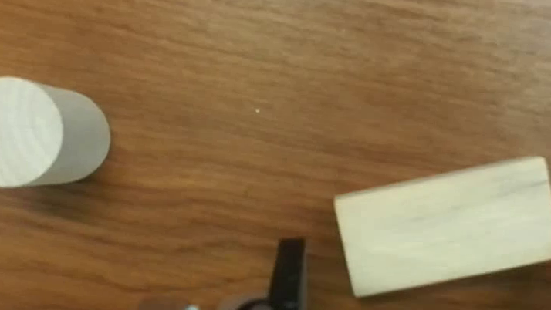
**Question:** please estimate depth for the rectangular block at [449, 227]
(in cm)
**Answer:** Approx. 16 cm.

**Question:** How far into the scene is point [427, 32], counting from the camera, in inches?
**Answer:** Approx. 7 in.

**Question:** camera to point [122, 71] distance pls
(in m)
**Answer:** Approx. 0.19 m.

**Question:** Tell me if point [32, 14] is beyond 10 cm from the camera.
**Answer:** Yes.

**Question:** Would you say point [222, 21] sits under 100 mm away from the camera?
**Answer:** No.

